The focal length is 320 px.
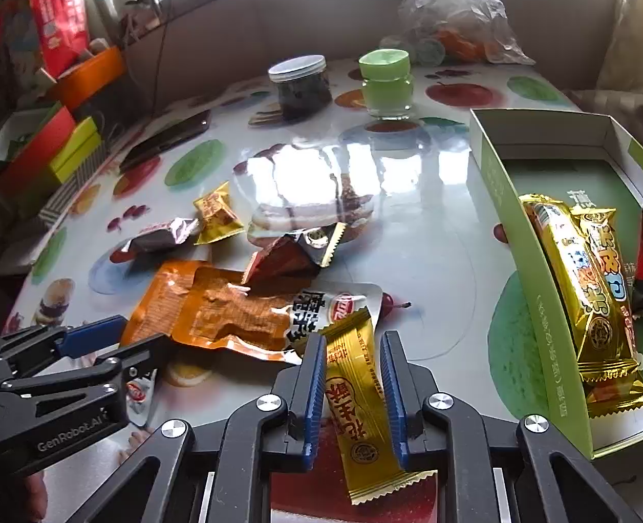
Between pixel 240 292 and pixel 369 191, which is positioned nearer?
pixel 240 292

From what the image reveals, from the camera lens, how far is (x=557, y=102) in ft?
0.861

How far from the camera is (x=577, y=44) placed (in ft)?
1.159

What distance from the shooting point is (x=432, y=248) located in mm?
179

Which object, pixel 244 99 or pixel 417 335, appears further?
pixel 244 99

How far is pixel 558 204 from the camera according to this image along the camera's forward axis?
14.9cm

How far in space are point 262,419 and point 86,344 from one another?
0.167 metres

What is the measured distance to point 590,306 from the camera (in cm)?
9.3

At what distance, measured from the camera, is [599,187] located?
0.167m

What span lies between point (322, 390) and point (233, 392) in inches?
3.04

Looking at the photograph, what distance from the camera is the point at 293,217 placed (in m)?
0.227

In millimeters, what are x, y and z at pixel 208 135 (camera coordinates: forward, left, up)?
(385, 156, 169)

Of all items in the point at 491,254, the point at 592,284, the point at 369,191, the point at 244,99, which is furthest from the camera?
the point at 244,99

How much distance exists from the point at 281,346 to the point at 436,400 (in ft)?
0.319

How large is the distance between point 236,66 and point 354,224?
0.542m

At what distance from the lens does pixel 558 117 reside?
0.616 ft

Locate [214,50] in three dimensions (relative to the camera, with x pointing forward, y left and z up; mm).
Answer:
(521, 232, 432)
